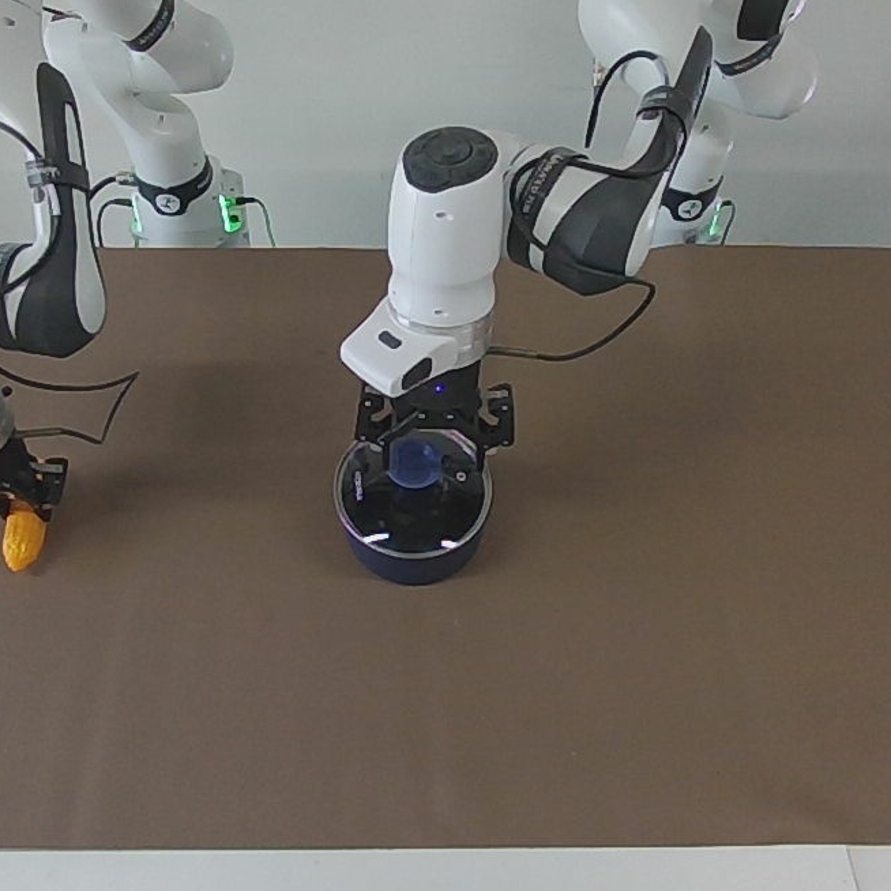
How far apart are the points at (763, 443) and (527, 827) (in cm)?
54.3
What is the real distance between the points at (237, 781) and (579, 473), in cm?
51.2
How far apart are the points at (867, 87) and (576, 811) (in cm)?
164.2
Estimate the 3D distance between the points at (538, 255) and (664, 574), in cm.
46.4
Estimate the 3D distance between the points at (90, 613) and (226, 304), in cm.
46.4
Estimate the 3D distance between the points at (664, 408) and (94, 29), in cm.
89.4
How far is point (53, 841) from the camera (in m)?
0.775
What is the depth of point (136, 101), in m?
1.178
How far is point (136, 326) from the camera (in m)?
1.151
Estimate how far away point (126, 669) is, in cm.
86.9
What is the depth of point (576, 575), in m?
0.941
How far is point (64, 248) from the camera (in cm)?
73.5
